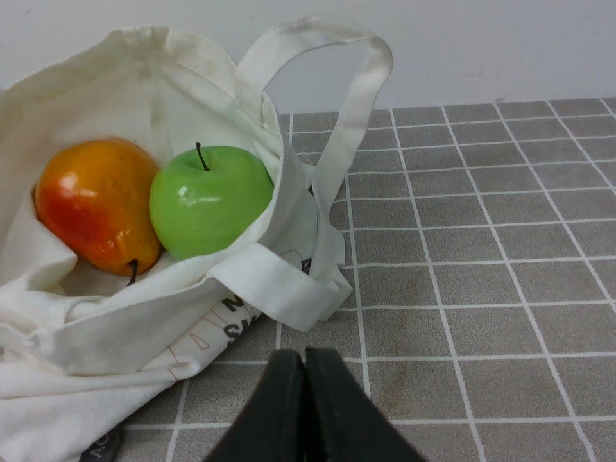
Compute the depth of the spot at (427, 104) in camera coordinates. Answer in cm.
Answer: 57.0 cm.
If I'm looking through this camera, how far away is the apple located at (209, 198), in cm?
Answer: 32.2 cm.
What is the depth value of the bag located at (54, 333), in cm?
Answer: 24.1 cm.
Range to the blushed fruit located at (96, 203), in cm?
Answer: 33.7 cm.
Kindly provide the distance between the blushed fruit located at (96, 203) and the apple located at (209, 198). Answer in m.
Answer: 0.071 m.
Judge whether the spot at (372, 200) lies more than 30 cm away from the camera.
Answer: Yes.
